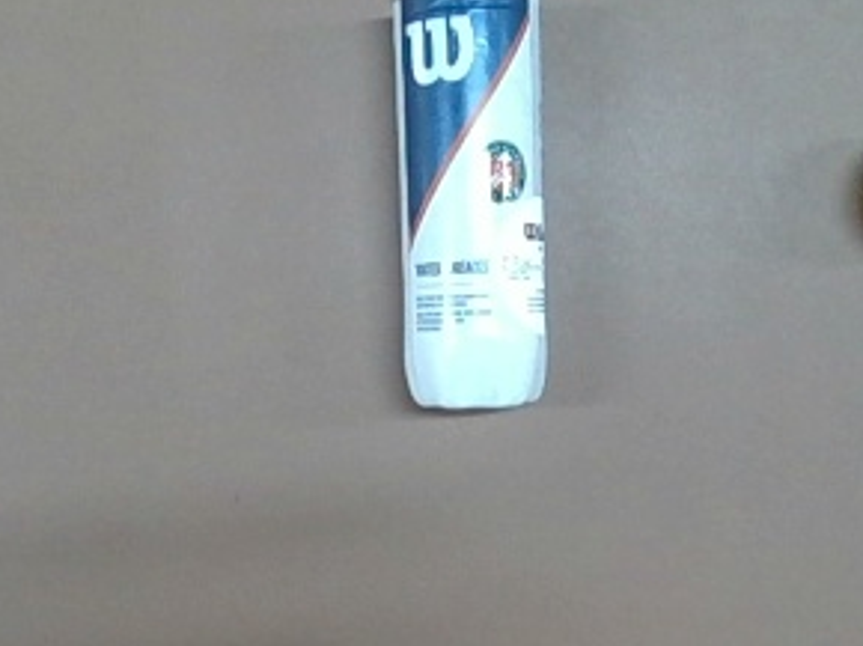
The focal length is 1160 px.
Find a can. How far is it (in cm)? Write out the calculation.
Pixel: (471, 22)
Opposite edges: (400, 192), (543, 188)
Size in pixels = sqrt((543 - 400)^2 + (192 - 188)^2) = 143 px
Physical size ≈ 7.1 cm
Depth = focal length * physical size / size in pixels = 1160 * 7.1 / 143 = 57.6 cm
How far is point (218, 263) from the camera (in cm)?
63.8
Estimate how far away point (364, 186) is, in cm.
63.1
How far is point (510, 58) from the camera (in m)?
0.553
